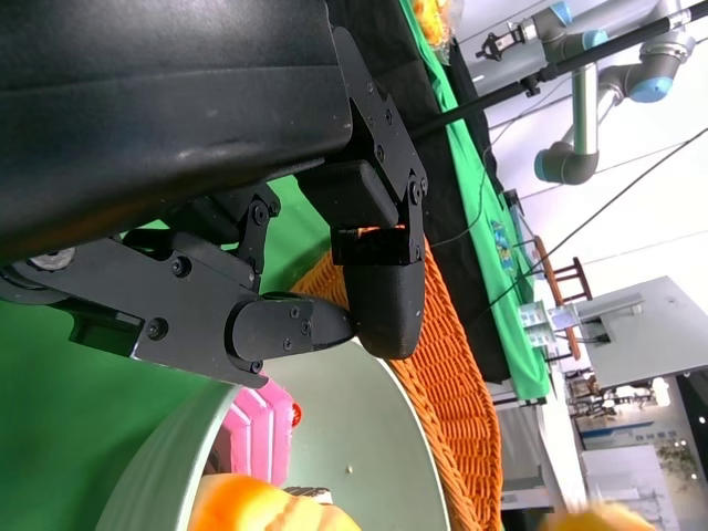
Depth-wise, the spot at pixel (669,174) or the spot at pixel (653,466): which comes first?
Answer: the spot at pixel (669,174)
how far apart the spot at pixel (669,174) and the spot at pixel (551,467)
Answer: approximately 134.5cm
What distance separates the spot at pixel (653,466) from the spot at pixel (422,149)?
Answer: approximately 617.7cm
